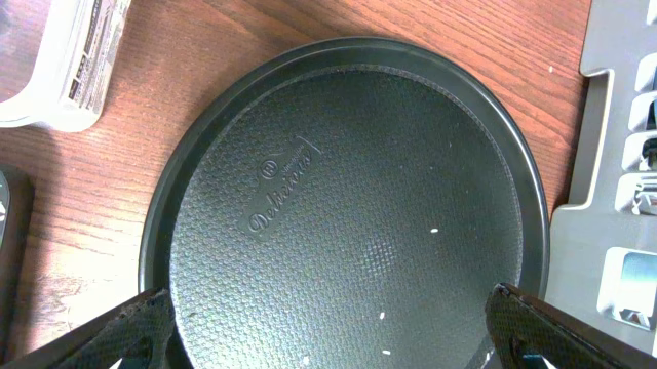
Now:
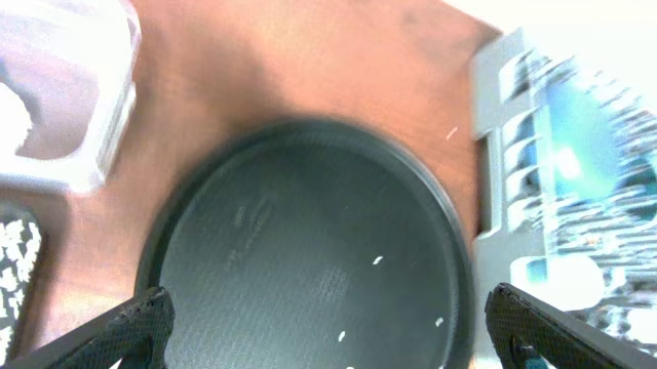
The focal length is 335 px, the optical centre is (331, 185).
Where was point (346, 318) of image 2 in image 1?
[389, 297]
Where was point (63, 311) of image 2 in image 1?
[60, 274]
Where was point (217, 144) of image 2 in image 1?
[242, 70]
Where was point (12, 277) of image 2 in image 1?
out of view
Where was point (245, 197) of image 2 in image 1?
[278, 145]
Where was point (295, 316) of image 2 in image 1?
[329, 292]
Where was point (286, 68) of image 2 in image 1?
out of view
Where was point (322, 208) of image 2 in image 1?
[374, 164]
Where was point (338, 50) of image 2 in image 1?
out of view
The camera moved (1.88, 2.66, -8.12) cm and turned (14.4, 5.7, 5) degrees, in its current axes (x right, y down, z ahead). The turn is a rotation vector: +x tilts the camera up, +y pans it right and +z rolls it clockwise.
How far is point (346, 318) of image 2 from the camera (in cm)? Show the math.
Same point in image 1: (389, 297)
Lens distortion: small
Corrected for the turn = (389, 297) rotated by (-14.4, -5.7, -5) degrees = (375, 394)
Parallax in y = 394 − 318 = 76 px
Pixels from centre = 394 − 185 = 209 px
Depth = (focal length × move down − pixels from centre × move ahead) ÷ parallax = (335 × 2.66 − 209 × (-8.12)) ÷ 76 = (891.1 − (-1697.08)) ÷ 76 = 2588.18 ÷ 76 = 34.1 cm
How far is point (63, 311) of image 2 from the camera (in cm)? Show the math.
Same point in image 1: (60, 274)
Lens distortion: small
Corrected for the turn = (60, 274) rotated by (-14.4, -5.7, -5) degrees = (-26, 420)
Parallax in y = 420 − 311 = 109 px
Pixels from centre = 420 − 185 = 235 px
Depth = (focal length × move down − pixels from centre × move ahead) ÷ parallax = (335 × 2.66 − 235 × (-8.12)) ÷ 109 = (891.1 − (-1908.2)) ÷ 109 = 2799.3 ÷ 109 = 25.7 cm
